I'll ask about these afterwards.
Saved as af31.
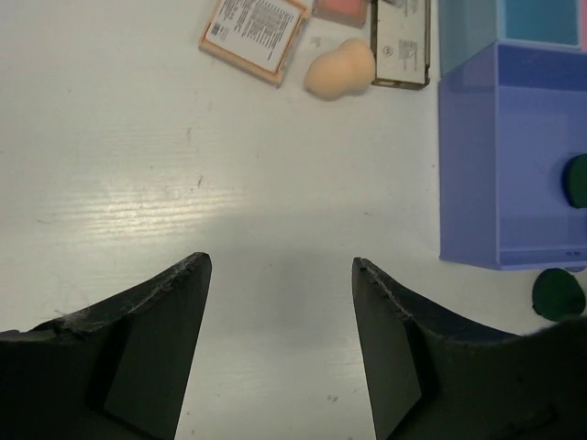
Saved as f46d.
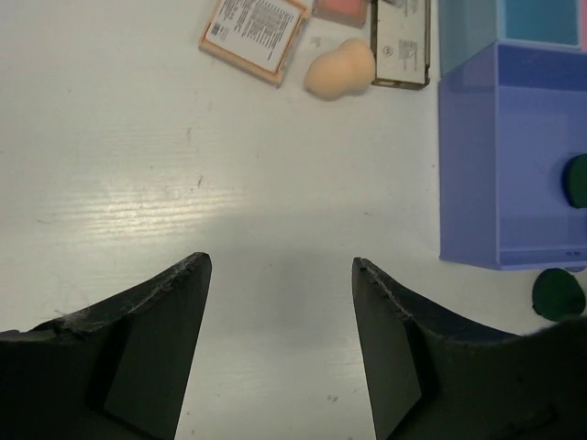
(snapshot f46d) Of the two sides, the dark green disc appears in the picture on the right.
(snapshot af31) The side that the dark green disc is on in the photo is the right.
